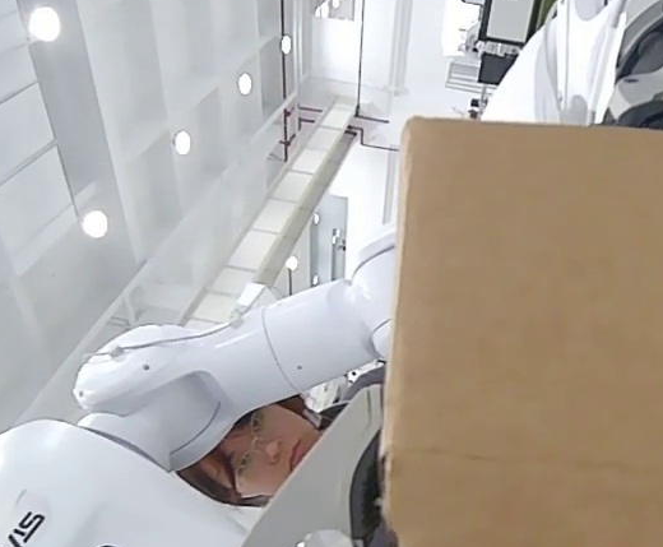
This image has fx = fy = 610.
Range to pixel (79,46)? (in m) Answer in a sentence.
The distance between the lens and pixel (79,46) is 4.970 metres.
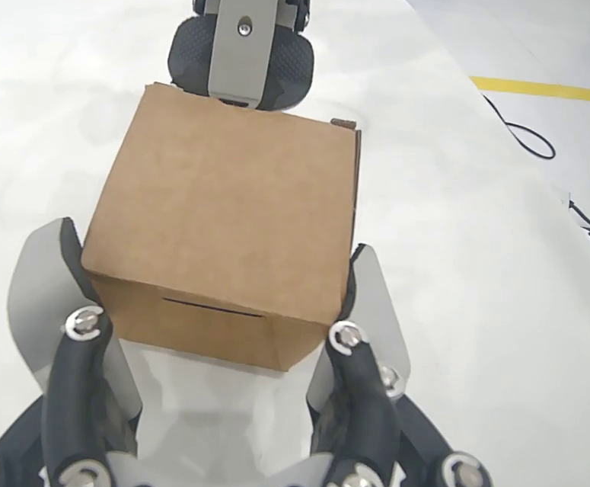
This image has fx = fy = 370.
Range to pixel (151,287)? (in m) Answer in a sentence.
The distance between the lens and pixel (151,287) is 0.096 metres.
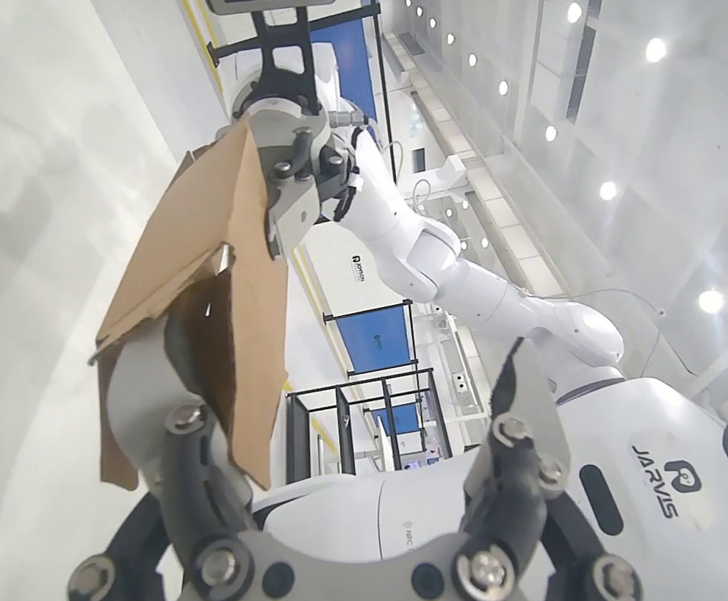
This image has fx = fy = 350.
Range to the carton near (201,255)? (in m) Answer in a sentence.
The distance between the lens and the carton near (201,255) is 0.106 metres.
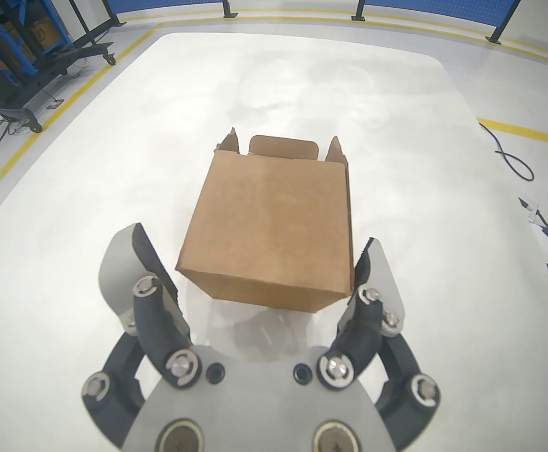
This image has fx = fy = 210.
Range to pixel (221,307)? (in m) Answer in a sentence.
The distance between the lens and pixel (221,307) is 0.160 metres.
